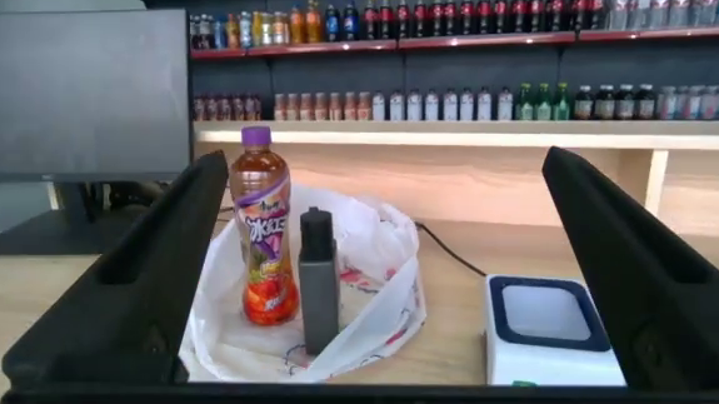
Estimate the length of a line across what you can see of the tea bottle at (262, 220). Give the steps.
Real size ~ 21.2 cm
Endpoints: (256, 126), (270, 326)
Size in the image = sqrt((270 - 256)**2 + (326 - 126)**2) = 200 px
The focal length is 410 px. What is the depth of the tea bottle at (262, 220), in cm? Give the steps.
Distance = focal length * real size / size in the image = 410 * 21.2 / 200 = 43.5 cm
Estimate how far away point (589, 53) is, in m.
1.630
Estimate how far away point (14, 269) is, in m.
0.623
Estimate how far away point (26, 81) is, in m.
0.701
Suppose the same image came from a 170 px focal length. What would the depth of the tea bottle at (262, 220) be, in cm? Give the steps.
Distance = focal length * real size / size in the image = 170 * 21.2 / 200 = 18.0 cm
